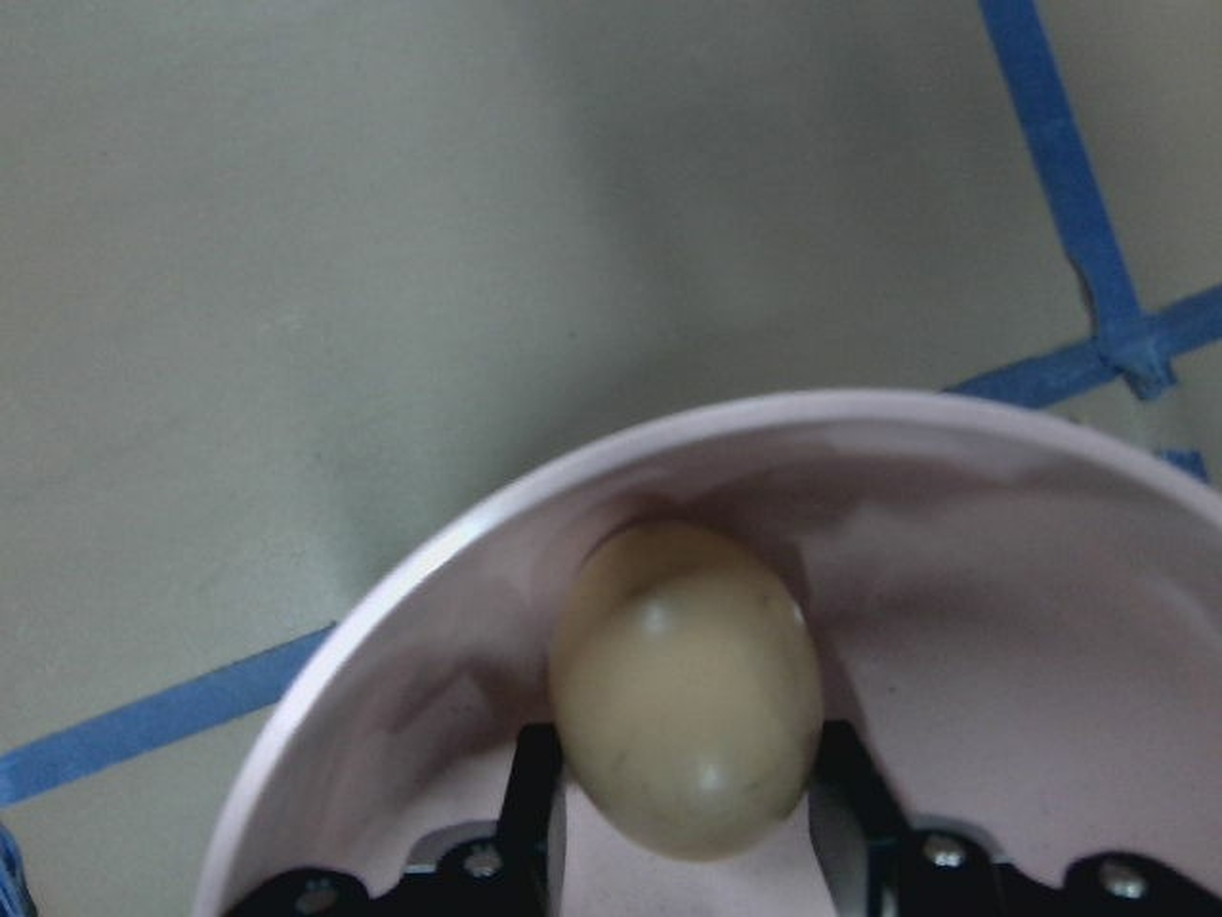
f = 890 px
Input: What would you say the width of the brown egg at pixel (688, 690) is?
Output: 4.6 cm
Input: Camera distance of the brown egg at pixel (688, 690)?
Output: 13.8 cm
